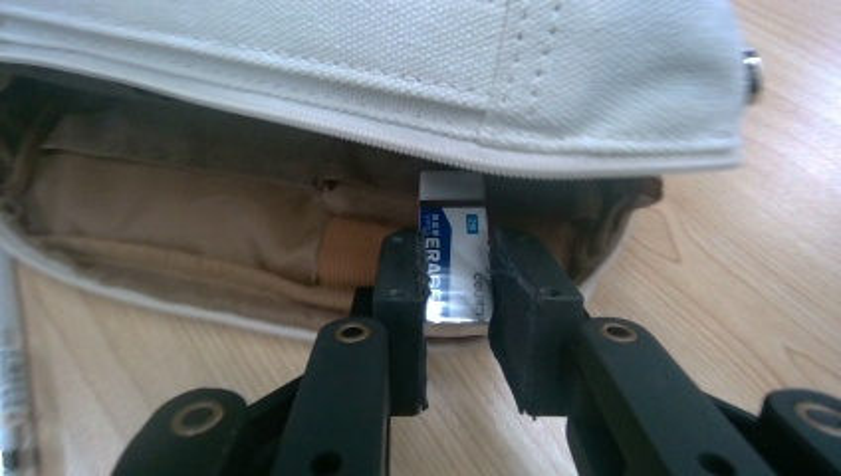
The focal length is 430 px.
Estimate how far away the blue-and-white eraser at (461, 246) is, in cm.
9.6
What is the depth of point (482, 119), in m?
0.083
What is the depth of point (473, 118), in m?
0.083
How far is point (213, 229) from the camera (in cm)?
15.3
